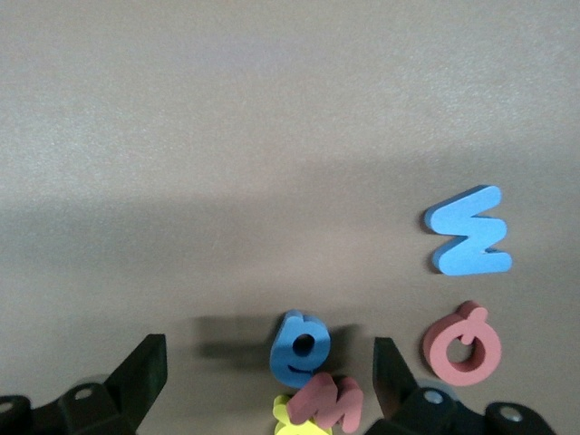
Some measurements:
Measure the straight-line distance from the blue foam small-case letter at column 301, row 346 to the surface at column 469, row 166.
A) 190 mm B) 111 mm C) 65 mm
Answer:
B
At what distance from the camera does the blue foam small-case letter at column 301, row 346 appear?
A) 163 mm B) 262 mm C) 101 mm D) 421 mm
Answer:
A
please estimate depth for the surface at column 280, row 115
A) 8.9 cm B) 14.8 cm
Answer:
B
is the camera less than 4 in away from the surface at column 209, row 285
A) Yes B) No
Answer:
B
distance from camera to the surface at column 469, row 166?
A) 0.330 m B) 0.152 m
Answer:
B
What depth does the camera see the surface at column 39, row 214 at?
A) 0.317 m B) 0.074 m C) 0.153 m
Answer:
C
